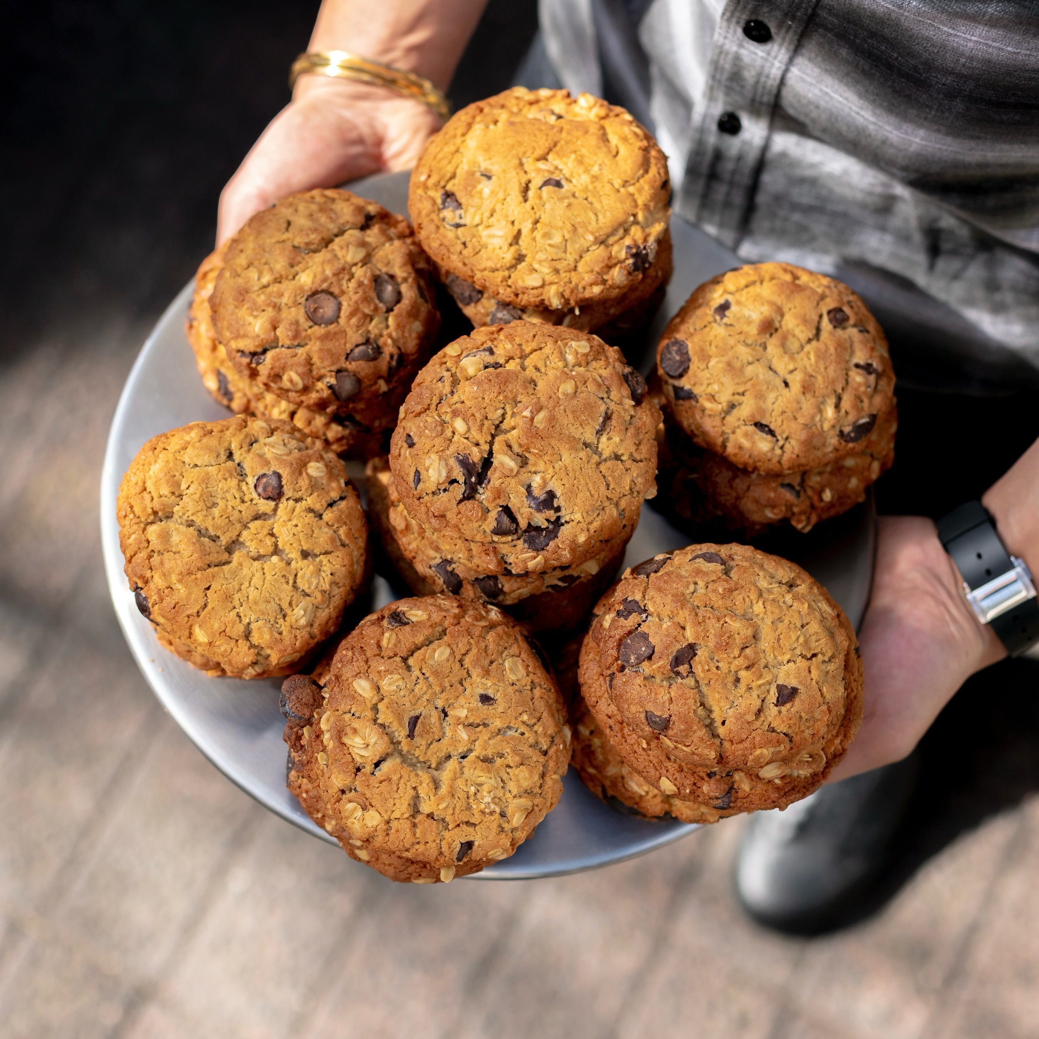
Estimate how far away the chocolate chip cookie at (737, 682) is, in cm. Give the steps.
Edges: (577, 680), (863, 680)
Real size ≈ 10.3 cm
Size in pixels = 863 - 577 = 286 px
Focal length ≈ 2330 px
Distance from the camera = focal length * real size / size in pixels = 2330 * 10.3 / 286 = 83.9 cm
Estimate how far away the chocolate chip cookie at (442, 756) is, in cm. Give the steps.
Edges: (283, 738), (571, 738)
Real size ≈ 10.4 cm
Size in pixels = 571 - 283 = 288 px
Distance from the camera = focal length * real size / size in pixels = 2330 * 10.4 / 288 = 84.1 cm
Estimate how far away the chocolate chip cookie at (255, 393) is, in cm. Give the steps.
Edges: (212, 251), (374, 454)
Real size ≈ 10.1 cm
Size in pixels = sqrt((374 - 212)^2 + (454 - 251)^2) = 260 px
Distance from the camera = focal length * real size / size in pixels = 2330 * 10.1 / 260 = 90.5 cm
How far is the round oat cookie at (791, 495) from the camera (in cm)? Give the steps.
Edges: (658, 468), (893, 459)
Real size ≈ 9.0 cm
Size in pixels = sqrt((893 - 658)^2 + (468 - 459)^2) = 235 px
Distance from the camera = focal length * real size / size in pixels = 2330 * 9.0 / 235 = 89.2 cm
